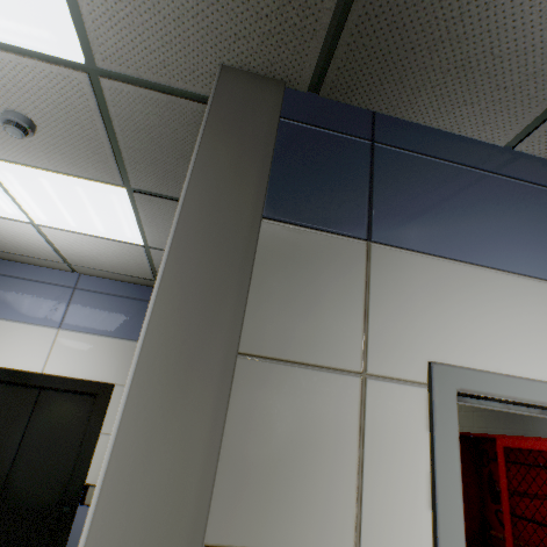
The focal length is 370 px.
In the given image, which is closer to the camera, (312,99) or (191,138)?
(312,99)

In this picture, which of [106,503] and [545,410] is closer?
[106,503]

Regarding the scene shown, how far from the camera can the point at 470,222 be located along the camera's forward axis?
1555mm

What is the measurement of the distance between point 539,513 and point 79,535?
13.9 ft

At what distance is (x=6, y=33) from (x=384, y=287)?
6.28 ft

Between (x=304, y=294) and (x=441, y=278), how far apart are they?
565 mm

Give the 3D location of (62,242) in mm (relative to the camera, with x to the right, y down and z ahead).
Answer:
(-2085, -320, 3750)

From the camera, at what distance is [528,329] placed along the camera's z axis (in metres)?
1.42

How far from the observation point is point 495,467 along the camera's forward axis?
375cm

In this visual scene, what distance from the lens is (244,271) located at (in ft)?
4.15

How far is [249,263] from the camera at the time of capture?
1.28 meters

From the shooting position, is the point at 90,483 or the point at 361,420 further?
the point at 90,483

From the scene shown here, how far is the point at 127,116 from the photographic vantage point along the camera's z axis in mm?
1957

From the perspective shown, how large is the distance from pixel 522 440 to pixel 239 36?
3.68 meters

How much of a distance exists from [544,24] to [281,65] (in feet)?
3.14

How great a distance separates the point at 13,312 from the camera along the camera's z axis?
14.3 feet

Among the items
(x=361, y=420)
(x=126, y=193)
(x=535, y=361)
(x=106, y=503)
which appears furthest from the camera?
(x=126, y=193)

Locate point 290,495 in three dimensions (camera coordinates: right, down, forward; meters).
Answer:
(0.05, 0.63, 1.09)

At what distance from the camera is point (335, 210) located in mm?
1448

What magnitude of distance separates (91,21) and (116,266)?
304 centimetres

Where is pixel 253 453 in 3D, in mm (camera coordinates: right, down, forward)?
(-55, 520, 1108)

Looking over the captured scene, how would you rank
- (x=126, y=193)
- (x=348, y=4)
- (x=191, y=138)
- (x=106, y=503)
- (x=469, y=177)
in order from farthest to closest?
(x=126, y=193) > (x=191, y=138) > (x=469, y=177) > (x=348, y=4) > (x=106, y=503)

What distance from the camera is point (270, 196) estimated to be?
1417 mm
